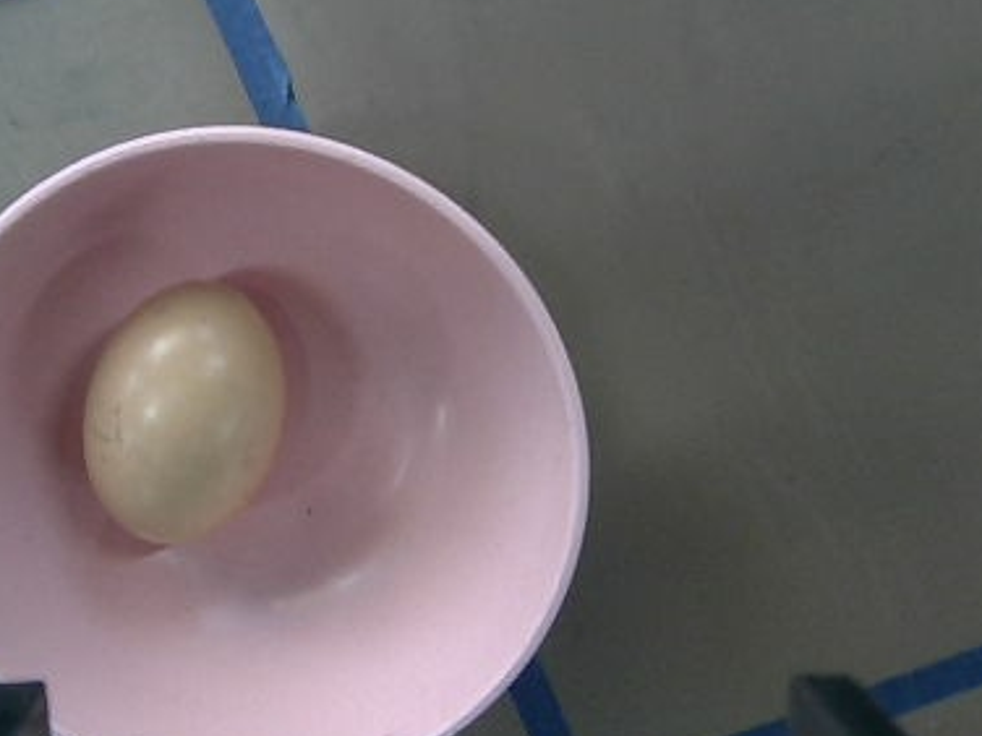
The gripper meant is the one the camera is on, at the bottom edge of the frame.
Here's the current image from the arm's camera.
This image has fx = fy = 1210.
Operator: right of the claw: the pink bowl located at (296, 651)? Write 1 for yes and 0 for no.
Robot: 0
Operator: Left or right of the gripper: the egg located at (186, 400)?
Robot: Left.
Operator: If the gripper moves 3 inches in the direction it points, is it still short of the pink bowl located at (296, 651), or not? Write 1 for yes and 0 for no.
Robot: 1
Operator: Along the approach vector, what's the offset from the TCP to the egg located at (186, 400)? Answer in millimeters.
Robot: Approximately 96 millimeters.
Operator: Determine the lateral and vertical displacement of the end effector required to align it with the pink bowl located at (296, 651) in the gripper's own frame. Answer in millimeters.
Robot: 17 millimeters left, then 37 millimeters down.
